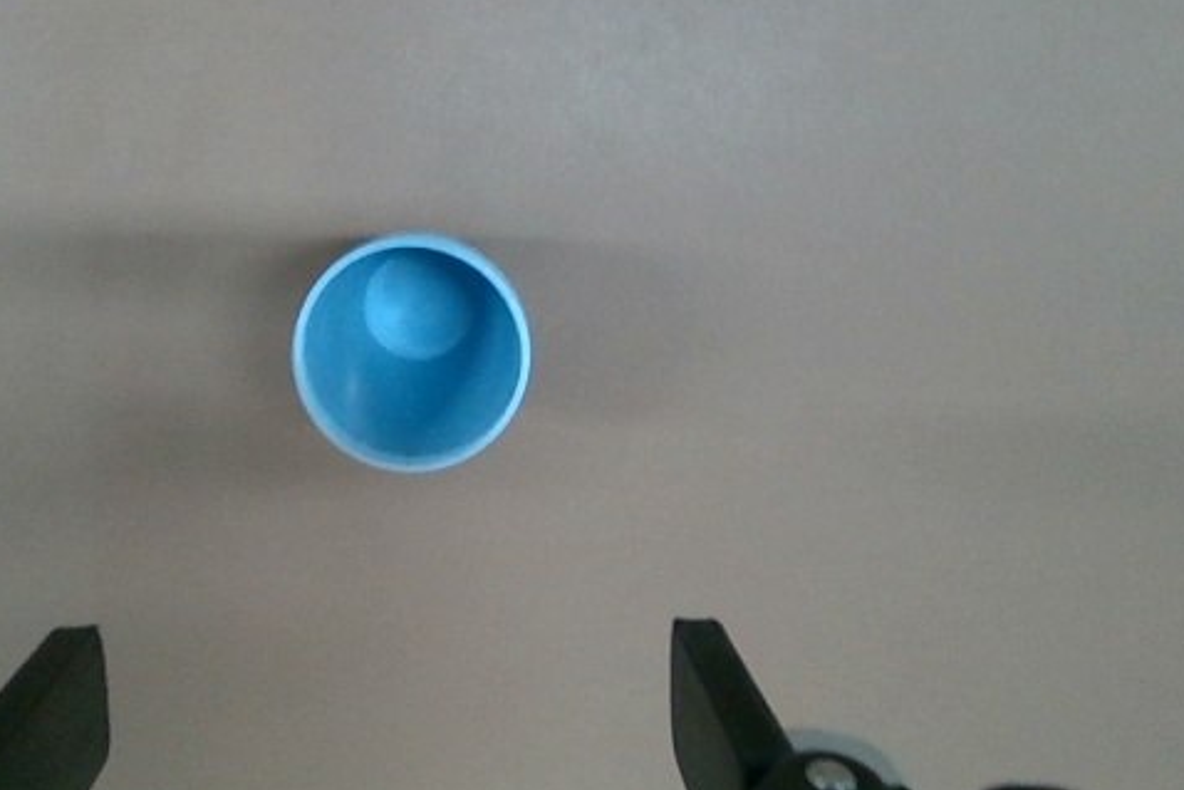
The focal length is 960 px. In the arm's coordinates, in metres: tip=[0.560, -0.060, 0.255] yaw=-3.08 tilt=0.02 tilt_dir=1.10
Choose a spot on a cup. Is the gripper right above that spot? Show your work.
Cup: at (409, 342)
Where the gripper would land: (428, 354)
Offset right in the image ~ -0.008 m
Offset up in the image ~ 0.003 m
Image right, in the arm's axes = (cos(yaw), sin(yaw)) = (cos(-3.08), sin(-3.08)) = (-0.998, -0.062)
Image up, in the arm's axes = (-sin(yaw), cos(yaw)) = (0.062, -0.998)
Move = offset right * image right + offset up * image up = -0.008 * (-0.998, -0.062) + 0.003 * (0.062, -0.998) = (0.008, -0.002) m
Target = tip + move = (0.560, -0.060) + (0.008, -0.002) = (0.568, -0.062) m
Distance to move = sqrt(0.008**2 + (-0.002)**2) = 0.008 m
Lined up (within 0.02 m)? 0.008 < 0.02, so yes
